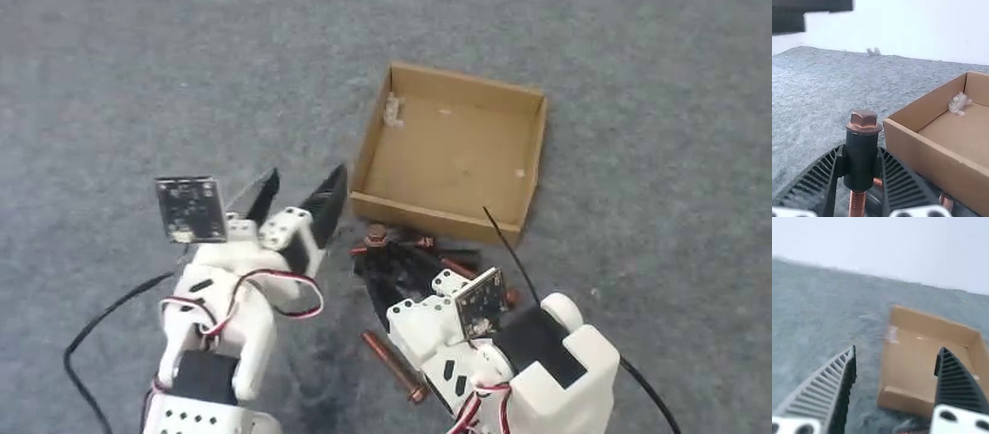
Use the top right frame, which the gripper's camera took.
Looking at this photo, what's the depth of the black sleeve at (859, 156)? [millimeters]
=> Looking through the camera, the black sleeve at (859, 156) is about 110 mm away.
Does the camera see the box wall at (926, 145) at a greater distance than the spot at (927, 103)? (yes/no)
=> no
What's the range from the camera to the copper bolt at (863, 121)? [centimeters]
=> Measured from the camera, the copper bolt at (863, 121) is 10.8 cm away.
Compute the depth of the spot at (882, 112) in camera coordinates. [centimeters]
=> Measured from the camera, the spot at (882, 112) is 28.3 cm away.
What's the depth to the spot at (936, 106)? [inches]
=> The camera sees the spot at (936, 106) at a depth of 9.6 in.
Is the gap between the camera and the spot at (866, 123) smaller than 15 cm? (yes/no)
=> yes
